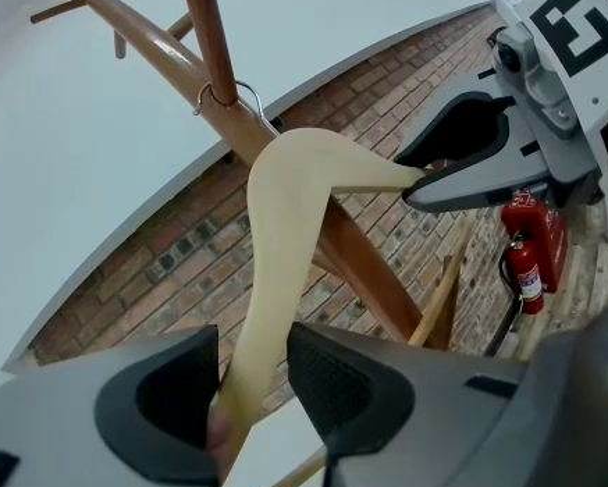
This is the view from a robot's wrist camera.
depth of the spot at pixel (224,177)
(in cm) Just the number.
51.0

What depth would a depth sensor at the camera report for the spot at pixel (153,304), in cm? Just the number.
45.5

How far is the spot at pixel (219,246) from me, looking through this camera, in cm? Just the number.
50.7

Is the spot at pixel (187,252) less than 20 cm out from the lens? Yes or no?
no

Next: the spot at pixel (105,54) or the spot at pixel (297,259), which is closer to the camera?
spot at pixel (297,259)

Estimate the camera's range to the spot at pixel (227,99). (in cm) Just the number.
12.0

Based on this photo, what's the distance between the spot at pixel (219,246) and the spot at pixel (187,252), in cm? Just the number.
8.6

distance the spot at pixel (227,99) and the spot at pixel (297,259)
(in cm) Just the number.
12.0

